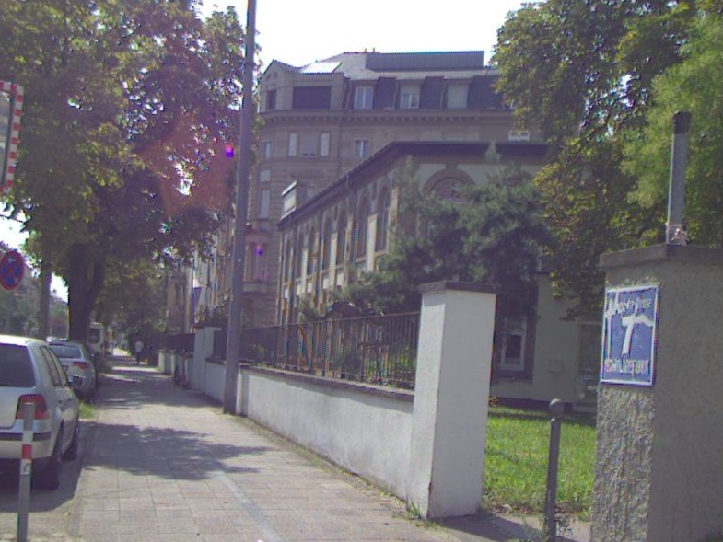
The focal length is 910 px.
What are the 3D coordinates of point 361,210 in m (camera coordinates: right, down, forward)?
(-0.03, -2.15, 34.34)

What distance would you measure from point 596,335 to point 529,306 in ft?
64.9

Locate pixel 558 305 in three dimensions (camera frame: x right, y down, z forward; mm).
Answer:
(5544, 969, 26219)

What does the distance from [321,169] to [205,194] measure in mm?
28137

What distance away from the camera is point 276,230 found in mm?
48504

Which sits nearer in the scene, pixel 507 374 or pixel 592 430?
pixel 592 430

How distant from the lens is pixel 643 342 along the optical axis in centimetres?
467

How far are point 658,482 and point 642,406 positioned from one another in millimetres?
375

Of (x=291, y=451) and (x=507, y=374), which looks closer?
(x=291, y=451)

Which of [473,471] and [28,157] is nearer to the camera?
[473,471]

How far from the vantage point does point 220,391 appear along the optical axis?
1840cm

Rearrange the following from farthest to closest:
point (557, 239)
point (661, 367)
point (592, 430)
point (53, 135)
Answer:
point (557, 239) → point (53, 135) → point (592, 430) → point (661, 367)

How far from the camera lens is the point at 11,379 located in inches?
307

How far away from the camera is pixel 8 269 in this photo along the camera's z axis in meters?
13.3

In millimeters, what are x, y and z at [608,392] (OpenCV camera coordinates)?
(1295, 622, 4872)

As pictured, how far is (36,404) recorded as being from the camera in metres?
7.83

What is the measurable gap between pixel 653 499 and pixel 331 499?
12.2 ft

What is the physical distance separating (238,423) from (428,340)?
8035 millimetres

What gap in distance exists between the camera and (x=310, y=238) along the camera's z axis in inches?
1583

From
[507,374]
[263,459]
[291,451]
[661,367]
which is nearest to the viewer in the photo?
[661,367]

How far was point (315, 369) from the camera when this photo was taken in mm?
12081

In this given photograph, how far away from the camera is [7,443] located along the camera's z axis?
20.2 ft

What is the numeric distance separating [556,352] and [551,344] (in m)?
0.29
